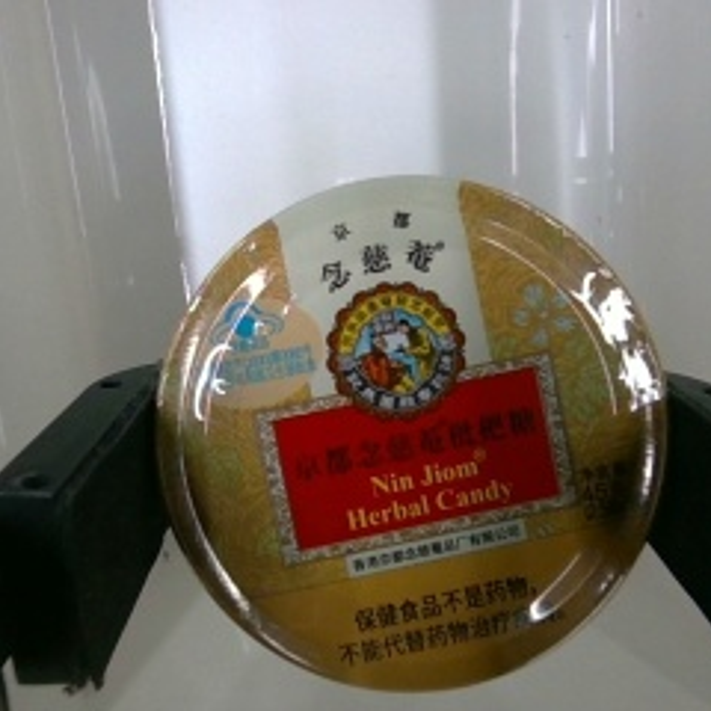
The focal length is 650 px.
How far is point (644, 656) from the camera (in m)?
0.221
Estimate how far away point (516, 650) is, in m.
0.082
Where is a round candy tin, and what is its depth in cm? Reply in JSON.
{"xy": [413, 383], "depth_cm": 8.1}
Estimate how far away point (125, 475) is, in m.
0.078
